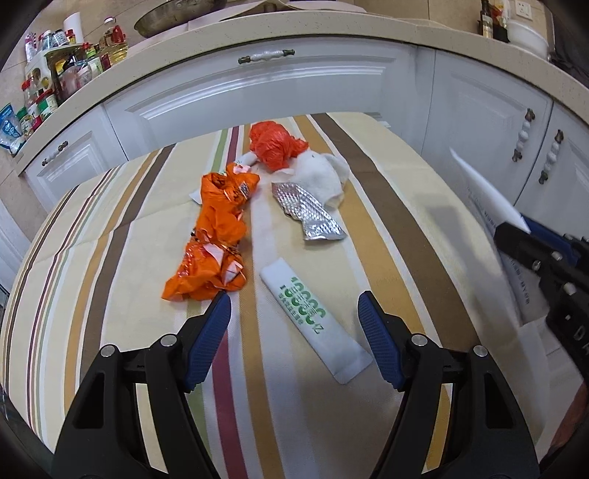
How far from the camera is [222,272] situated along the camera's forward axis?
0.137 m

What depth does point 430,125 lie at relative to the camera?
50.3cm

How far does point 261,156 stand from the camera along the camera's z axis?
22.6 centimetres

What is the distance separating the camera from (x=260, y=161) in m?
0.259

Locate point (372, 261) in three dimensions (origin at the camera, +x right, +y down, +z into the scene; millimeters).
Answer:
(55, 16, 154)

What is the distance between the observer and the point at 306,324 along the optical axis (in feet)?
0.405

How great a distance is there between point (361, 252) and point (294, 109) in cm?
44.7

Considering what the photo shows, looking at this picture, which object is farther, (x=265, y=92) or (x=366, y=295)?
(x=265, y=92)

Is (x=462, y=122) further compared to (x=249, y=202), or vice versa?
(x=462, y=122)

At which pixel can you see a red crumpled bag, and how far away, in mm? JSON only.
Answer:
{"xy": [274, 146], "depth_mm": 215}

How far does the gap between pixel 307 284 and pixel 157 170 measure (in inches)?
11.83

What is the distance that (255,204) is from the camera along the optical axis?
0.208 meters

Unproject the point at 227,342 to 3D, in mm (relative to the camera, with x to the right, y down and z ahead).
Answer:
(-42, 65, 127)

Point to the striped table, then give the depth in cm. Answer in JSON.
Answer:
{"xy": [405, 228], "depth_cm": 17.0}

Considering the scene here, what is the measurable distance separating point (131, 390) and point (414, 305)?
0.159 m

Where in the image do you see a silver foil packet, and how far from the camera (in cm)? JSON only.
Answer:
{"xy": [309, 217], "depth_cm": 17.0}

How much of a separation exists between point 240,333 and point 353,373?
0.071 meters

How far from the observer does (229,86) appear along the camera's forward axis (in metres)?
0.396

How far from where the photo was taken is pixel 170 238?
0.192 meters

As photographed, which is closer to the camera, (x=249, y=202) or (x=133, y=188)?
(x=249, y=202)

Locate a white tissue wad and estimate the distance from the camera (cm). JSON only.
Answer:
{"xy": [320, 177], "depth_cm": 18.3}
